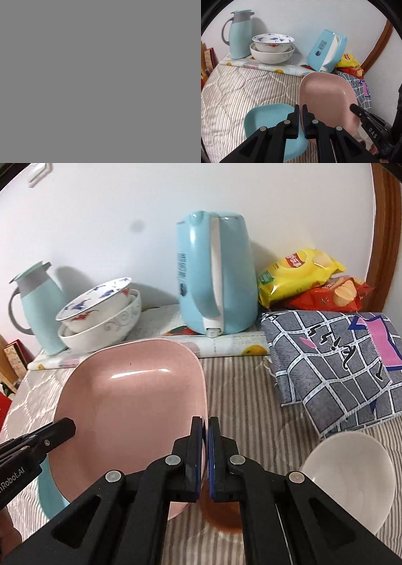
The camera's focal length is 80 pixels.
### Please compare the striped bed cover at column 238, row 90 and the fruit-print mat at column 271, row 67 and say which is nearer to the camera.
the striped bed cover

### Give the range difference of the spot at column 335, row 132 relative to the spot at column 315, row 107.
-3.8 inches

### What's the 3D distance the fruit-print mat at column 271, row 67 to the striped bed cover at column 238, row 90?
5.8 inches

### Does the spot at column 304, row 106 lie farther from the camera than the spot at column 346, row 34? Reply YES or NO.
NO

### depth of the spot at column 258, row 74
10.1 inches

